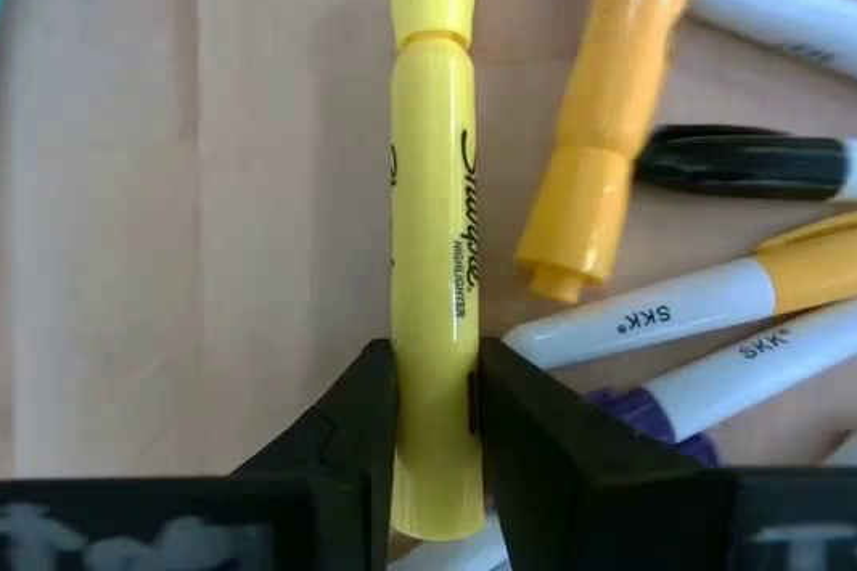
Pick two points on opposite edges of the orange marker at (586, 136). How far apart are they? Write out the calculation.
Physical size ≈ 1.5 cm
Opposite edges: (556, 128), (640, 151)
Size in the image = √((640 − 556)² + (151 − 128)²) = 87 px
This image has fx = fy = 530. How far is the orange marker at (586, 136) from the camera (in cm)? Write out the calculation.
Depth = focal length × physical size / size in the image = 530 × 1.5 / 87 = 9.1 cm
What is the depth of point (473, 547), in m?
0.094
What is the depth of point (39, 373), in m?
0.109
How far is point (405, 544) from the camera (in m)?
0.101
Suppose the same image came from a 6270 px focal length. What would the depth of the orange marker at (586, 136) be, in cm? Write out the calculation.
Depth = focal length × physical size / size in the image = 6270 × 1.5 / 87 = 108.1 cm
